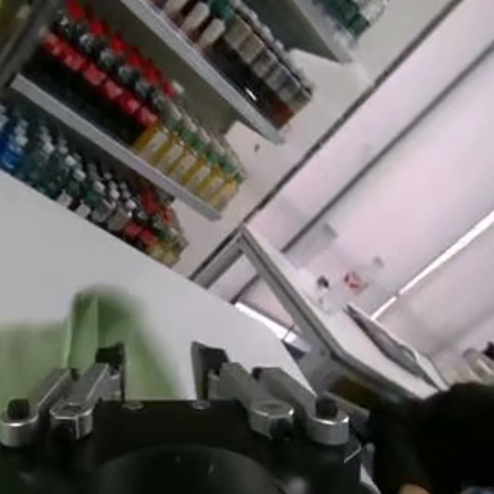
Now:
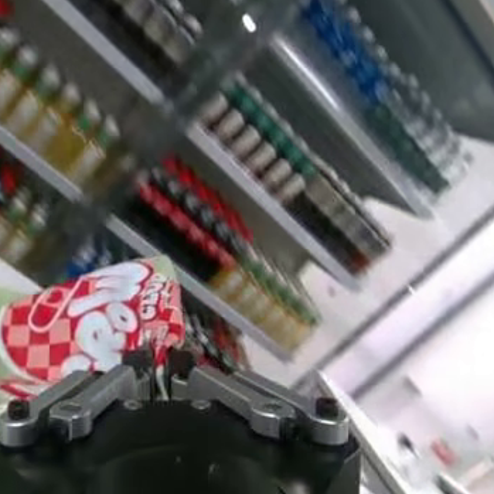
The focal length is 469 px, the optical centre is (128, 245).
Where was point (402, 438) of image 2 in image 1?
[321, 279]
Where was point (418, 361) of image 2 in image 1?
[337, 212]
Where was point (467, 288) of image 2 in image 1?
[384, 139]
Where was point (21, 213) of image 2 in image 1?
out of view
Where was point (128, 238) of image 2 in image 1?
[40, 100]
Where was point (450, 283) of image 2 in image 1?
[369, 136]
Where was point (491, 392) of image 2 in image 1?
[400, 236]
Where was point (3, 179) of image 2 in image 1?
out of view
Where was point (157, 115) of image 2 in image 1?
out of view
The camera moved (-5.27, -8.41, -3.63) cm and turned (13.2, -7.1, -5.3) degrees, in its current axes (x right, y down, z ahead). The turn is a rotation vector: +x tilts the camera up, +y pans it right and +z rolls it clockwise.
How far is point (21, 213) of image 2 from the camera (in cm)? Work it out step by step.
Same point in image 1: out of view, so can't triangulate
Depth by eye ≈ 140.6 cm
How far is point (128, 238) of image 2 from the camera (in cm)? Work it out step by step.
Same point in image 1: (40, 100)
Lens distortion: small
Without the rotation = (40, 100) rotated by (-13.2, 7.1, 5.3) degrees = (110, 209)
Parallax in y = 209 - 238 = -29 px
Pixels from centre = 209 - 245 = -36 px
Depth = (focal length * move down - pixels from centre * move ahead) / parallax = (469 * (-8.41) - (-36) * (-3.63)) / (-29) = (-3944.29 - 130.68) / (-29) = -4074.97 / (-29) = 140.5 cm
